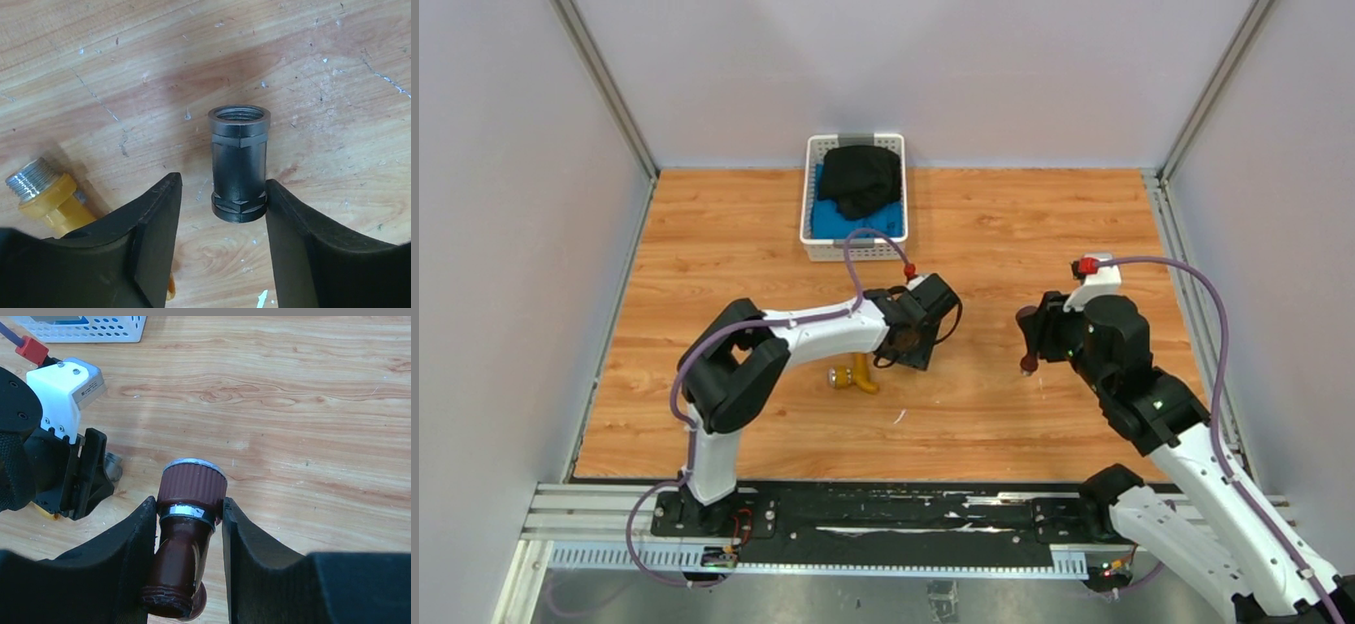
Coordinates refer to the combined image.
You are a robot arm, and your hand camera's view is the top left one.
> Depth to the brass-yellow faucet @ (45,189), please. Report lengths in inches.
about 5.5 inches
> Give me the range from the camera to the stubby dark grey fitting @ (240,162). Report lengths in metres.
about 0.119 metres
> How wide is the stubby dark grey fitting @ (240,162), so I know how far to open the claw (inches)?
about 0.9 inches
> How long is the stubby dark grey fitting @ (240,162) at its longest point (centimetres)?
about 5.1 centimetres
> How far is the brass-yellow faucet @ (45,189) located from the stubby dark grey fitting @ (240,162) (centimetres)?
about 9.5 centimetres
